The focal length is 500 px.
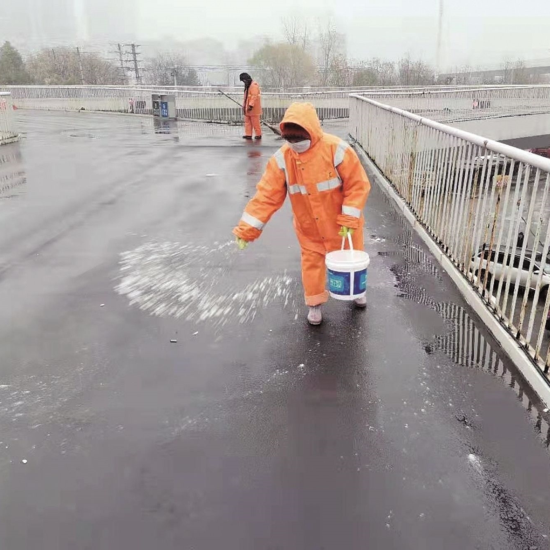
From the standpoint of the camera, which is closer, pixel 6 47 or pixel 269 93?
pixel 269 93

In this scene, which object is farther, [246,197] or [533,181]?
[246,197]

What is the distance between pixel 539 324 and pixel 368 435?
5891mm

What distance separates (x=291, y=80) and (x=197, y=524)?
7952 centimetres

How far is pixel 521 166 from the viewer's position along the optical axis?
333 centimetres

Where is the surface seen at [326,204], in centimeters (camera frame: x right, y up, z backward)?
(36, 49, -353)

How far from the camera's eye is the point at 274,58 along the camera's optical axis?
76562 millimetres

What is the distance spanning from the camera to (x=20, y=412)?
9.20ft

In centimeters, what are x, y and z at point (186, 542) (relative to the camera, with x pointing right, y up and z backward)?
(-35, -106, -201)

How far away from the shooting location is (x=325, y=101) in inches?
876

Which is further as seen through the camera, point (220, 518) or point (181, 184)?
point (181, 184)

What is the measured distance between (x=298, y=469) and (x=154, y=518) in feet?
2.19

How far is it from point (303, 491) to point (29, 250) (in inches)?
173

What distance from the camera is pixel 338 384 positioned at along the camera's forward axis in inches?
119

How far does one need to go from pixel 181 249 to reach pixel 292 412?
3083 millimetres

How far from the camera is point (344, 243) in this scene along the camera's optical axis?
3.60 m

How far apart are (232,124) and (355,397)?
1785 cm

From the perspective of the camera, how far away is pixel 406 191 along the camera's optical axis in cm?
686

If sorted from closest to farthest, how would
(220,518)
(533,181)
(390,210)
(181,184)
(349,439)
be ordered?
1. (220,518)
2. (349,439)
3. (533,181)
4. (390,210)
5. (181,184)

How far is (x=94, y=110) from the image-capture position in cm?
2616

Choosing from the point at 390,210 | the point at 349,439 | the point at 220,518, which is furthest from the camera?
the point at 390,210

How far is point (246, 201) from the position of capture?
24.8 ft

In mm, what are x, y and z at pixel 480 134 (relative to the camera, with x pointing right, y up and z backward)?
(9119, 6233, -22422)
